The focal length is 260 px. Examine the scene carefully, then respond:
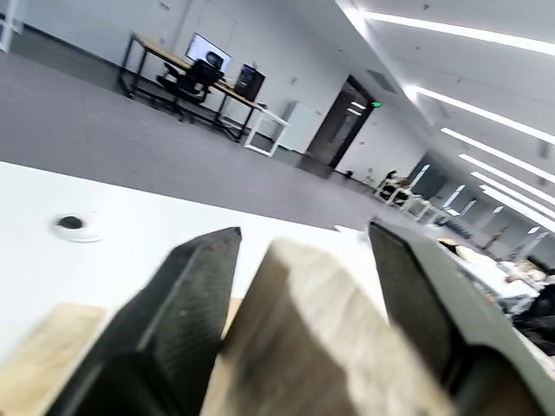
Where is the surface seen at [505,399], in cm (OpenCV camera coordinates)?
(4.1, 3.4, 4.9)

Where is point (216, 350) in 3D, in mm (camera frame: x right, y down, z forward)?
(-21, 39, 79)

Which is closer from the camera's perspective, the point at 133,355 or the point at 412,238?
the point at 133,355

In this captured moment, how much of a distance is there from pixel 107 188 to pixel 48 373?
29.1 centimetres

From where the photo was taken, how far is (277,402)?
66mm

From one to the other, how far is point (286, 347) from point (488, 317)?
46 millimetres

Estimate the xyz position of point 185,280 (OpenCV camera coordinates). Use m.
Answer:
(-0.025, 0.015, 0.064)

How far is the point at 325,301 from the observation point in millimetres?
70

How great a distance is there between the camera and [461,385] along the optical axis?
5.5 centimetres

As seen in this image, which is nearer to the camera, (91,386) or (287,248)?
(91,386)

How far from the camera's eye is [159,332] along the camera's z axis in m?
0.055

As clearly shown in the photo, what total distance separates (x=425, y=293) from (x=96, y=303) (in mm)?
322

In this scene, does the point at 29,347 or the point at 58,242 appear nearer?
the point at 29,347

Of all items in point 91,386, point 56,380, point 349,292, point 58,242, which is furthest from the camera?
point 58,242

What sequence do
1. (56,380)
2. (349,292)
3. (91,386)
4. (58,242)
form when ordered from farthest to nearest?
(58,242) > (56,380) > (349,292) > (91,386)

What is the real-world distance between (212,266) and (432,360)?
61 millimetres

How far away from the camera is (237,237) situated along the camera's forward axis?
0.097 m

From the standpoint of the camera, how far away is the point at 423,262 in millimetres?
68

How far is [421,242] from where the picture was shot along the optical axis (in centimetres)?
7.4

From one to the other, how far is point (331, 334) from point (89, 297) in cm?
31.1

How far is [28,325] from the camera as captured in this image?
0.748ft

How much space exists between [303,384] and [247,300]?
2.8 cm

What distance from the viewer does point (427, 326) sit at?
64mm
